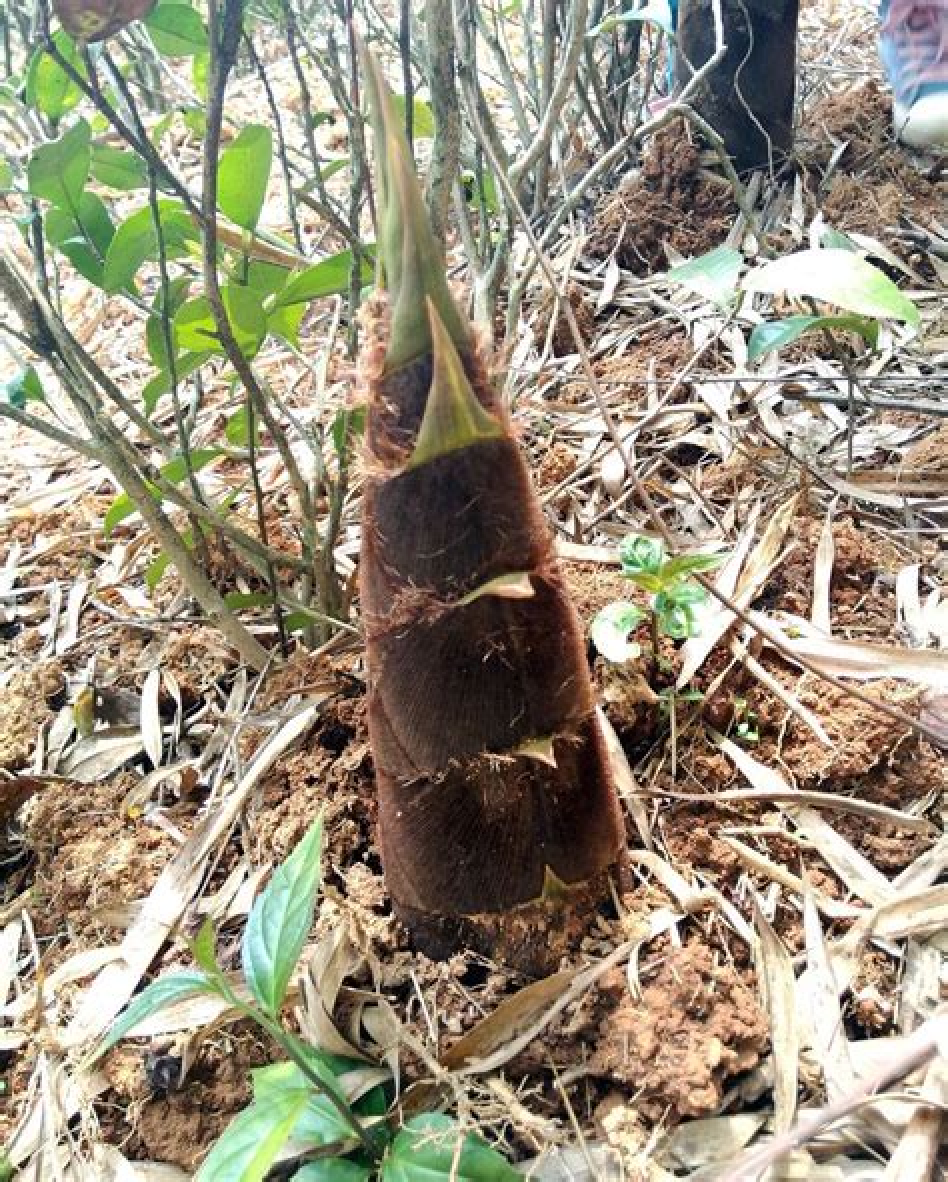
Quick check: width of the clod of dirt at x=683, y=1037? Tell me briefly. 5.8 centimeters
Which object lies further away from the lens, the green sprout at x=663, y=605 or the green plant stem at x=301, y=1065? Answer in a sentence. I think the green sprout.
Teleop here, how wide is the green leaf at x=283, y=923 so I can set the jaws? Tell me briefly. Something like 2.2 centimeters.
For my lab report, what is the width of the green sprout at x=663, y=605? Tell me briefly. Best guess: 4.7 centimeters.
